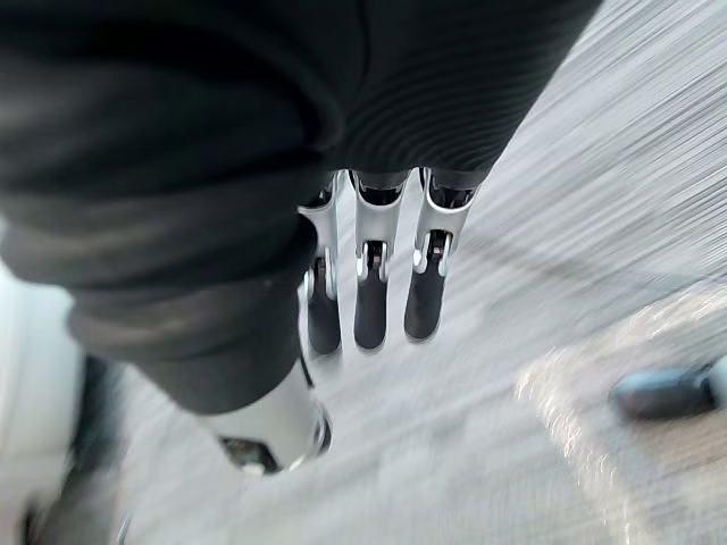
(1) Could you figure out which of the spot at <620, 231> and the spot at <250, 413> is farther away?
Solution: The more distant is the spot at <620, 231>.
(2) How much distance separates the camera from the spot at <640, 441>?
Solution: Its depth is about 45cm.
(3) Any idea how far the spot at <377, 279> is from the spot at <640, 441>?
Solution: It comes to 52cm.
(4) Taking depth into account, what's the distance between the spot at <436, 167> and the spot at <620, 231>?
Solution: 57cm or so.
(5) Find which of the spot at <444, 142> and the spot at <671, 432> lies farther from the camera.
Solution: The spot at <671, 432> is the farther one.
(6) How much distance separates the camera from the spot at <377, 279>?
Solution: Roughly 14cm.
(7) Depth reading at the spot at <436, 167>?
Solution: The spot at <436, 167> sits about 9cm away.
